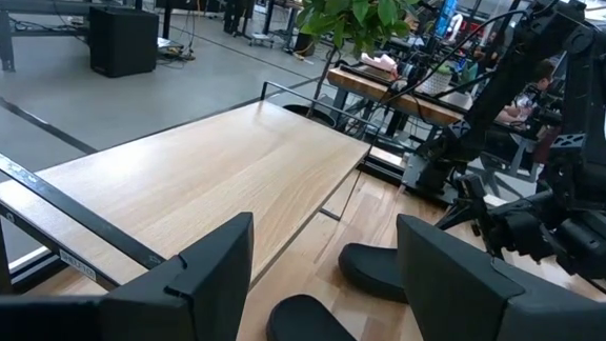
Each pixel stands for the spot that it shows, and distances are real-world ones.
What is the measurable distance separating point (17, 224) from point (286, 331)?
26.1 cm

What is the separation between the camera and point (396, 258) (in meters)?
0.51

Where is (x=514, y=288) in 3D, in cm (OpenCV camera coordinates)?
(3.9, 2.2, 6.2)

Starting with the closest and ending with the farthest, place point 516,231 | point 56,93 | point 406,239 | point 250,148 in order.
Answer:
point 406,239, point 250,148, point 516,231, point 56,93

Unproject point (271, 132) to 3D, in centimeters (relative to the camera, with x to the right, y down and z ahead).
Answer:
(-4.4, -5.4, 48.2)

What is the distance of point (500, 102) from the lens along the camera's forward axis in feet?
2.10

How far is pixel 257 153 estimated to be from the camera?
1.361ft

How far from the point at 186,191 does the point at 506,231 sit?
0.45 metres

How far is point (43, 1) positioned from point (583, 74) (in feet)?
12.32

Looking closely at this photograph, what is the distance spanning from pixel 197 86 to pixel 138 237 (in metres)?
3.60

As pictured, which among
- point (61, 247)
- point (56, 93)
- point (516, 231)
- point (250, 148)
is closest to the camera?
point (61, 247)

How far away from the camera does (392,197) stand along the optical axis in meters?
0.74

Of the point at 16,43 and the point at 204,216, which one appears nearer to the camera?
the point at 204,216

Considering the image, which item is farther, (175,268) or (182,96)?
(182,96)

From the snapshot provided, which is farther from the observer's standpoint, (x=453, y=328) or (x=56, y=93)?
(x=56, y=93)

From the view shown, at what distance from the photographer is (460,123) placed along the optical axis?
27.83 inches

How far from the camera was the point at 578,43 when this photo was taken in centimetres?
51.9

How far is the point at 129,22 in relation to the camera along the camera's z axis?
3.10 metres

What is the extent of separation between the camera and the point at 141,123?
2553 mm

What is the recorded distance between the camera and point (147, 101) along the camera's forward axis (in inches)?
115.22

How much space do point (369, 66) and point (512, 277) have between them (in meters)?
2.19

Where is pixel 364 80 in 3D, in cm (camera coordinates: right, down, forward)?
(33.1, -48.6, 184.8)

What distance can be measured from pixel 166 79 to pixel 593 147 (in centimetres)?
368.3
